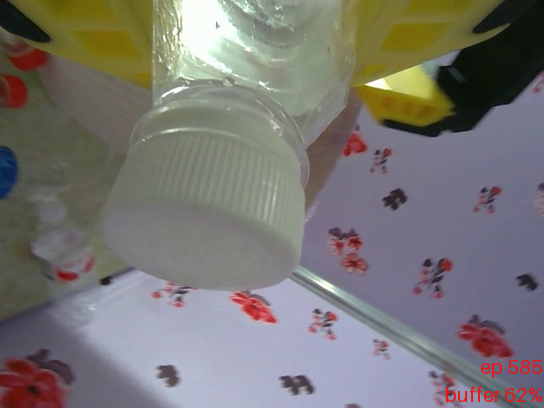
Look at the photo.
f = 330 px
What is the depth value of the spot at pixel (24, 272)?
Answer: 463 millimeters from the camera.
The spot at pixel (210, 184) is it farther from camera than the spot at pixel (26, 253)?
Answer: No.
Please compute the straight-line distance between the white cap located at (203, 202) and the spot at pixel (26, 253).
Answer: My estimate is 505 millimeters.
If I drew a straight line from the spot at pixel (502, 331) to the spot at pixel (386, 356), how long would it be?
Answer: Roughly 268 millimeters in a straight line.
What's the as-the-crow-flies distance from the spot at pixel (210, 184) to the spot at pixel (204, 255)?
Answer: I get 23 millimeters.
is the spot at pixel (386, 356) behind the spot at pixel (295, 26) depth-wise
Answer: Yes.
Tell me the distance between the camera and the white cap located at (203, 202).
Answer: That's 68 millimeters.
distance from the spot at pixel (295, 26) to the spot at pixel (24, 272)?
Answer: About 542 millimeters, straight-line.
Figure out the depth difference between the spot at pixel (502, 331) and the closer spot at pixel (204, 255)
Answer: Just about 666 millimeters.
